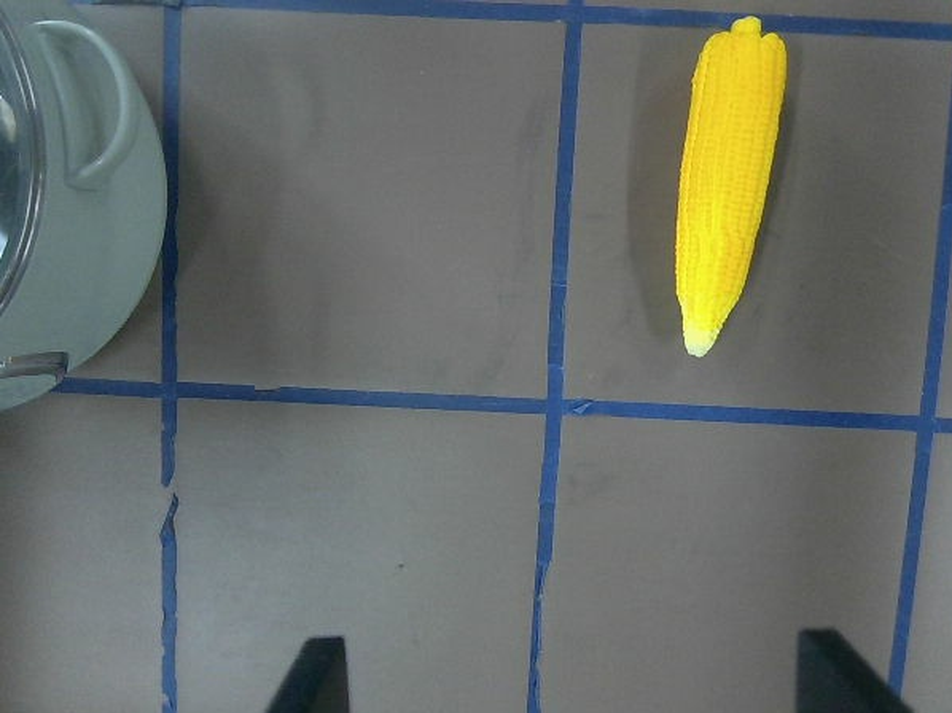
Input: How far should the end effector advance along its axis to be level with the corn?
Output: about 260 millimetres
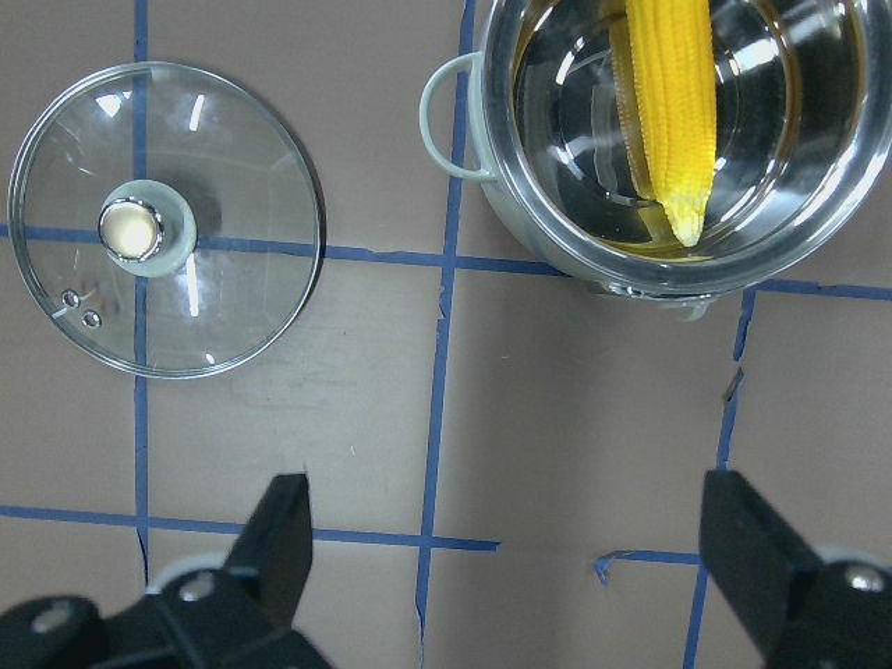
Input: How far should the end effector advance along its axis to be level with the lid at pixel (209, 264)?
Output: about 357 millimetres
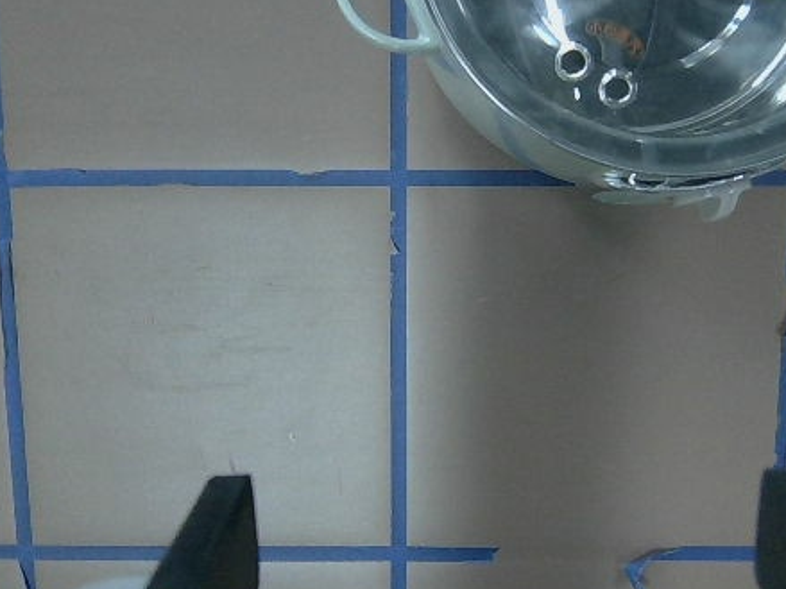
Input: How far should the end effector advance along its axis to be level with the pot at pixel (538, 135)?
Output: about 221 millimetres
